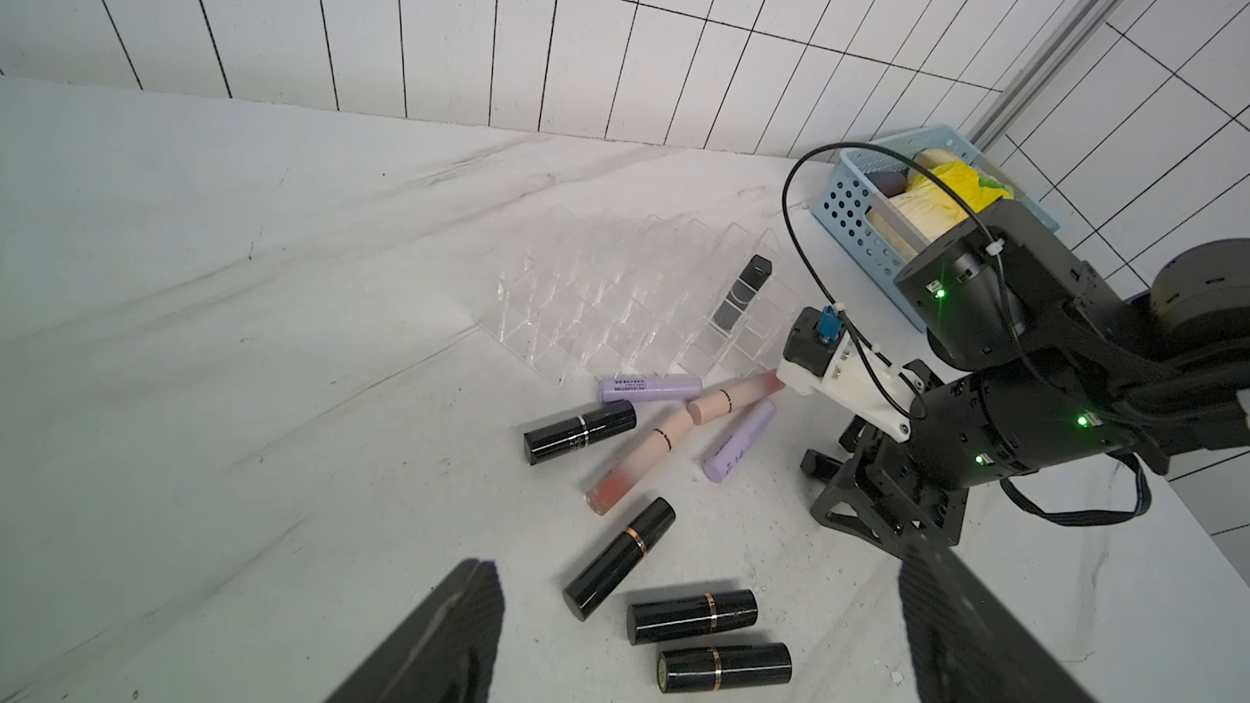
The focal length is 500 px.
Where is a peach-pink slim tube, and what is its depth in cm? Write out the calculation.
Pixel: (669, 432)
Edges: (590, 507), (689, 415)
Apparent size = √((689 - 590)² + (507 - 415)²) = 135 px
True size ≈ 9.3 cm
Distance from the camera = focal length · true size / apparent size = 500 · 9.3 / 135 = 34.4 cm
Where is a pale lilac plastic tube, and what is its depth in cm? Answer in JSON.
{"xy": [724, 460], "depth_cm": 36.3}
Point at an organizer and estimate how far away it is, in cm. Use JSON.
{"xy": [848, 197], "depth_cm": 56.0}
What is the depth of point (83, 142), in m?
0.346
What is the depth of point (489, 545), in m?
0.294
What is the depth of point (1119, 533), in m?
0.483
